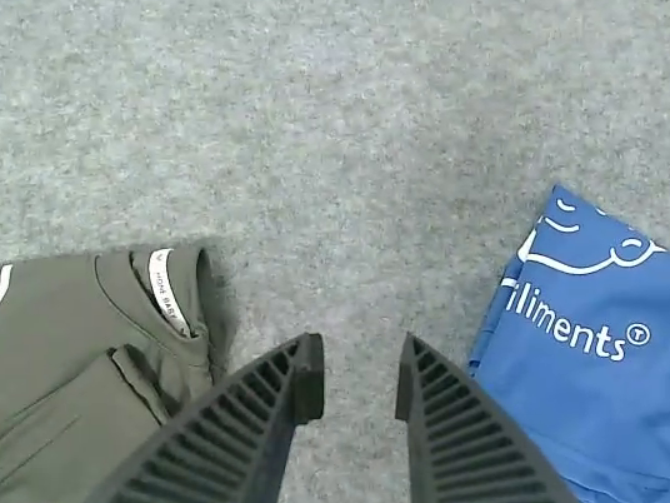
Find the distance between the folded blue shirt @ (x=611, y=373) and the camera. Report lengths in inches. That's 12.6 inches.
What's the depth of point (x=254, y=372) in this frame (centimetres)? Roughly 11.6 centimetres.
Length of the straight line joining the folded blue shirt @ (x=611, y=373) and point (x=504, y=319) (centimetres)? approx 7.2 centimetres
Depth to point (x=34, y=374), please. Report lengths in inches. I'd estimate 12.5 inches.
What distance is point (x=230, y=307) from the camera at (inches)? 13.2 inches.
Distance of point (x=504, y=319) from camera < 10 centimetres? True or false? False.
